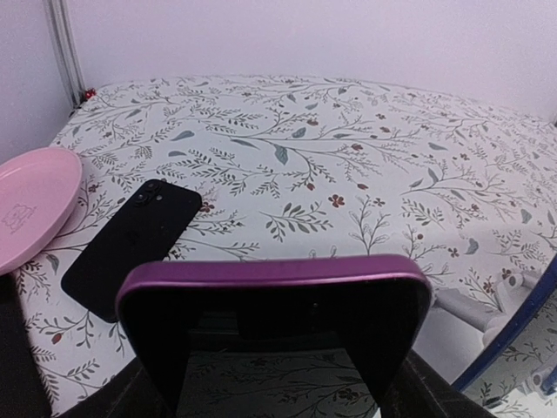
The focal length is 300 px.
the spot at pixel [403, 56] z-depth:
48.5 cm
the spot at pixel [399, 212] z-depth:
28.3 cm
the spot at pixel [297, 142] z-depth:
35.9 cm
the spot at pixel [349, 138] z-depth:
37.4 cm
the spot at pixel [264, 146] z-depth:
35.0 cm
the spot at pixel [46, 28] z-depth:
35.3 cm
